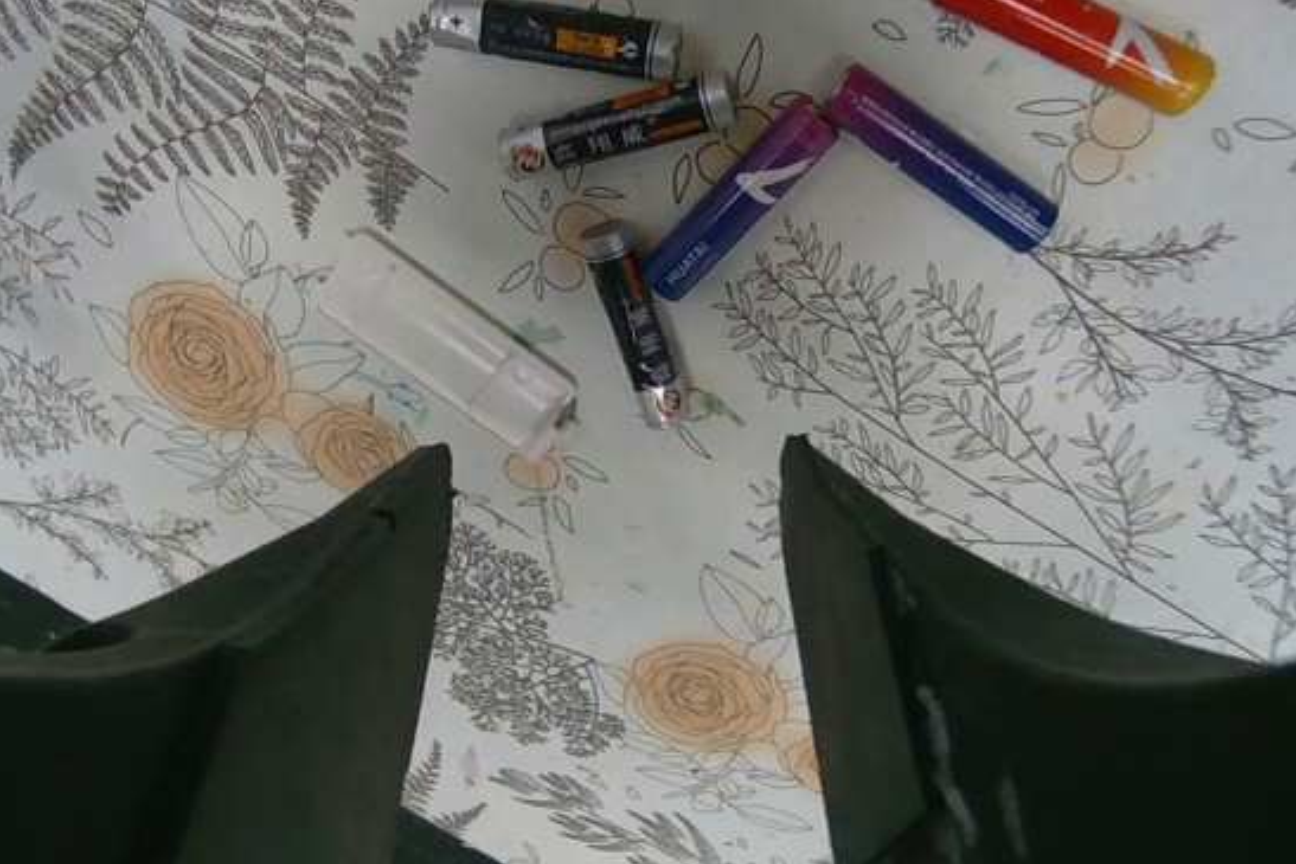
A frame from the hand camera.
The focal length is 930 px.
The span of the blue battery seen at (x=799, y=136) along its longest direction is 4 cm.
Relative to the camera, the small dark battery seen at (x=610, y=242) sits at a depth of 17 cm.
